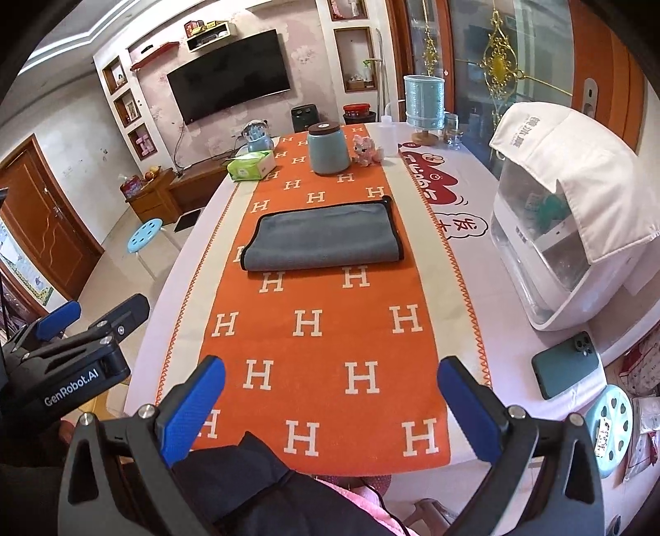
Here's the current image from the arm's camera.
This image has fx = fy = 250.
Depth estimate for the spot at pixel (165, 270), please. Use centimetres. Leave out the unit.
178.5
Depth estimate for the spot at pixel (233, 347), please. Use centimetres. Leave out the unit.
37.7
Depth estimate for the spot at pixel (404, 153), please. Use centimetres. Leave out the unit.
70.6
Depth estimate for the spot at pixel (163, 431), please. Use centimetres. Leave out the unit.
6.1
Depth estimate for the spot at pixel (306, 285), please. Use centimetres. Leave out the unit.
43.3
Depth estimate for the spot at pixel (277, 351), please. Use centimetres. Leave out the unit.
36.2
